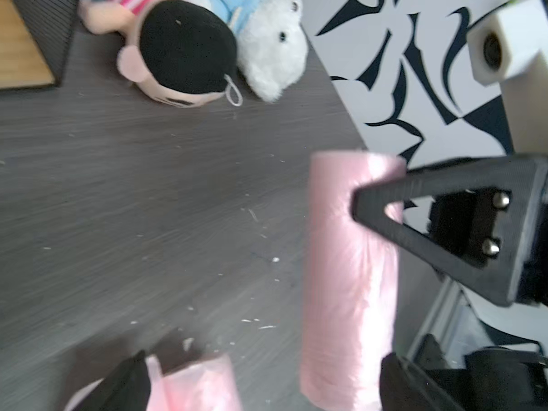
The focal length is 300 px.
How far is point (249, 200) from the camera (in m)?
0.373
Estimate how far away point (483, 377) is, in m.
0.348
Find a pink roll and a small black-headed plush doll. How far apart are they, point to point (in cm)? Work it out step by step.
Pink roll: at (352, 260), depth ~ 16.7 cm
Small black-headed plush doll: at (176, 57), depth ~ 27.6 cm
Offset across the image ~ 19.8 cm
Depth offset = 27.6 - 16.7 = 10.9 cm
Distance = sqrt(offset across the image**2 + depth offset**2) = sqrt(19.8**2 + 10.9**2) = 22.6 cm
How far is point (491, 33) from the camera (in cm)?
16.2
